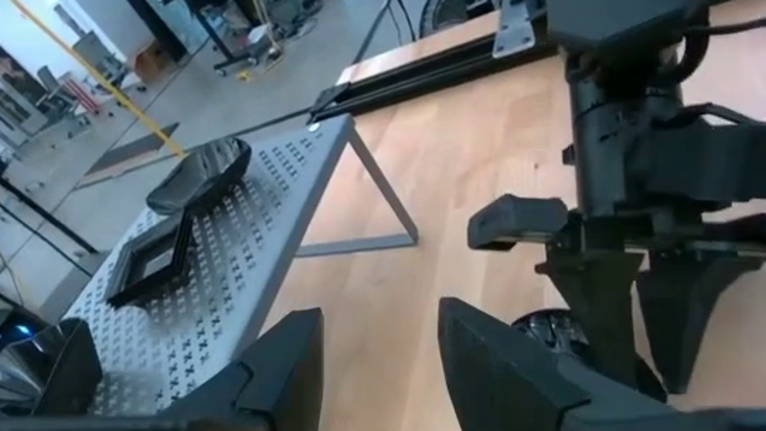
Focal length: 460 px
### What's the forward offset of the grey perforated stand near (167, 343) from the fingertips along the tool axis? A rough figure will do.
5 in.

### How far left or right should I steer the arm to line up with the grey perforated stand? A rough figure will do.
4 in to the left.

### vertical gripper-frame offset to the grey perforated stand? A rough figure will do.
4 in down.

